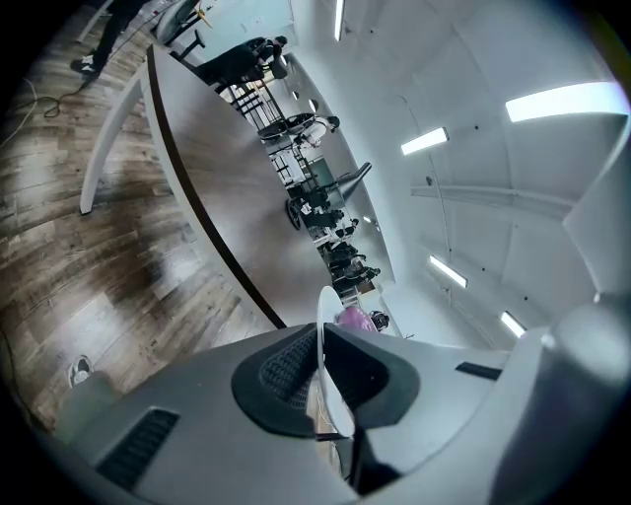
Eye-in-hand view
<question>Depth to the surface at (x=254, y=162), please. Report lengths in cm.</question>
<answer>55.2 centimeters</answer>
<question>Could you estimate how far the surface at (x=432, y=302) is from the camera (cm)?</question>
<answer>355.0 centimeters</answer>
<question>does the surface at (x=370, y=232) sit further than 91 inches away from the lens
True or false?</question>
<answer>true</answer>
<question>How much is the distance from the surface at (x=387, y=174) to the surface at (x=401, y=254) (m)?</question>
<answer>2.485 meters</answer>
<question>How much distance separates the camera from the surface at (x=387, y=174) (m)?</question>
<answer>3.541 meters</answer>
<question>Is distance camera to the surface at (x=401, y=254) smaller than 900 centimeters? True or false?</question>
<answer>true</answer>
